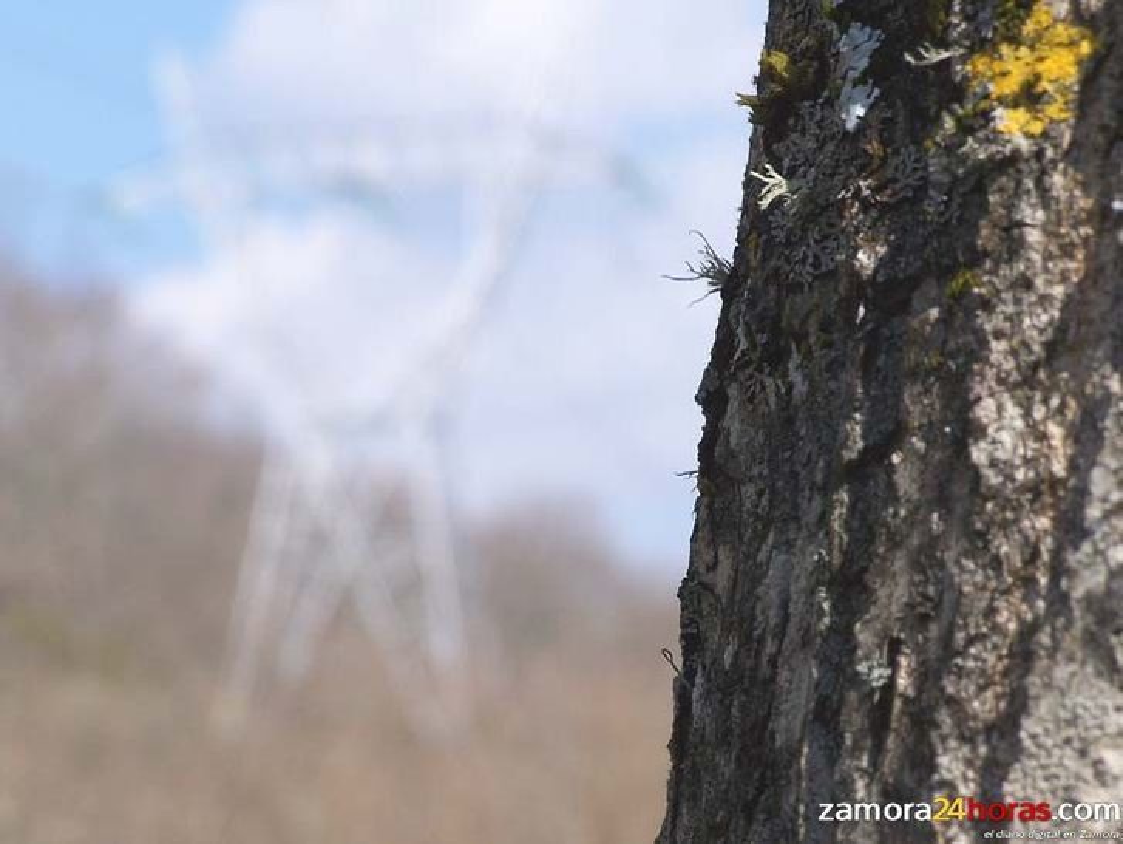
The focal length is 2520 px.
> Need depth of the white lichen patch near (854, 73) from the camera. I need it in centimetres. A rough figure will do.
I'd say 89 cm.
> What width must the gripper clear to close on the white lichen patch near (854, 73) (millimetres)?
The white lichen patch near (854, 73): about 16 mm.
